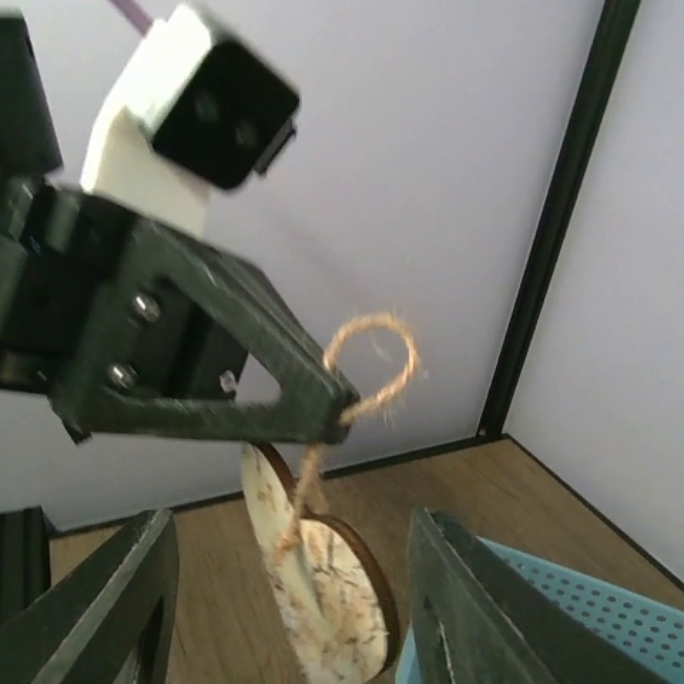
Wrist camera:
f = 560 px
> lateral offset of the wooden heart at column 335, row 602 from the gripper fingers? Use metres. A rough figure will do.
0.01 m to the right
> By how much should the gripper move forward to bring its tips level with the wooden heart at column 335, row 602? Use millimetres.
around 22 mm
